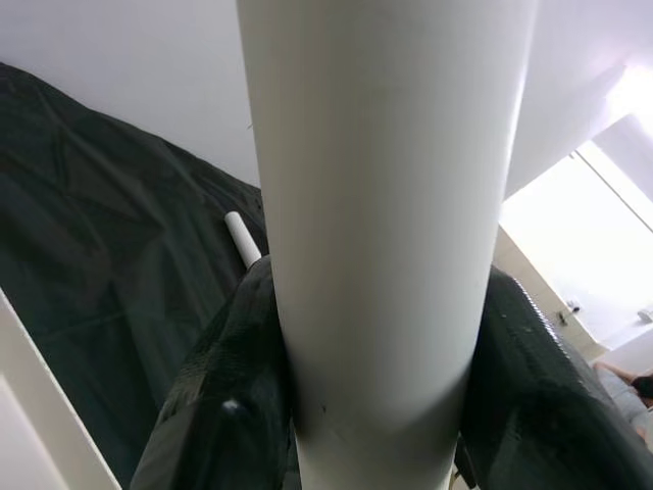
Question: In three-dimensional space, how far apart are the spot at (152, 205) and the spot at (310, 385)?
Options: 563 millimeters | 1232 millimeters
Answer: 563 millimeters

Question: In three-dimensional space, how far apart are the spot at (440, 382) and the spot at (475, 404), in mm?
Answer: 9 millimeters

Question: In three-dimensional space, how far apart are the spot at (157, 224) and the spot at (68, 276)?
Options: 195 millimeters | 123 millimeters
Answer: 195 millimeters

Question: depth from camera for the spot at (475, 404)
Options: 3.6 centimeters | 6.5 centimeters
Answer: 6.5 centimeters

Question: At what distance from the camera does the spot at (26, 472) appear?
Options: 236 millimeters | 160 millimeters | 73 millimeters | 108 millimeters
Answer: 236 millimeters

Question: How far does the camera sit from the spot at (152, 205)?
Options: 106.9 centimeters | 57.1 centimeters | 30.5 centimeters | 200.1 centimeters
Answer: 57.1 centimeters

